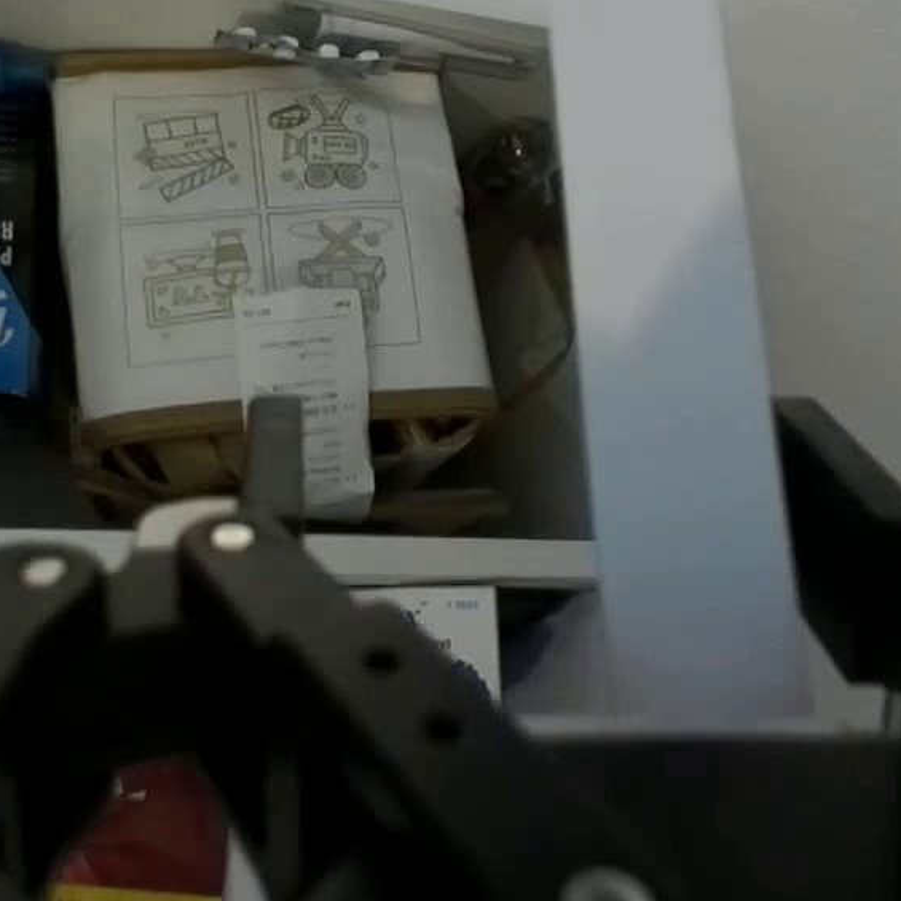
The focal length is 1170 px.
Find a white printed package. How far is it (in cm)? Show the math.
Pixel: (259, 180)
Opposite edges: (64, 250), (462, 217)
Size in the image = √((462 − 64)² + (250 − 217)²) = 399 px
Physical size ≈ 18.1 cm
Depth = focal length × physical size ÷ size in the image = 1170 × 18.1 ÷ 399 = 53.1 cm
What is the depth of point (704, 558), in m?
0.14
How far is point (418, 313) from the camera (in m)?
0.52
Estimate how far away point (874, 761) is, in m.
0.09
